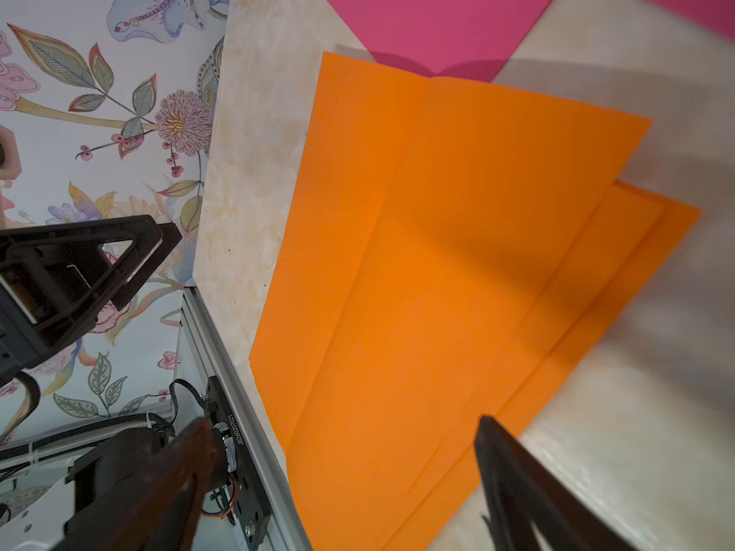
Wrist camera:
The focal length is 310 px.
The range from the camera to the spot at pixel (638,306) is 4.6 in.
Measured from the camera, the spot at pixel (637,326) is 4.6 in away.
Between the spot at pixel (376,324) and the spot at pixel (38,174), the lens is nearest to the spot at pixel (376,324).
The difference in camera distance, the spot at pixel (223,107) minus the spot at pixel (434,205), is 9.6 in.
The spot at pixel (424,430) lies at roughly 6.8 in from the camera.
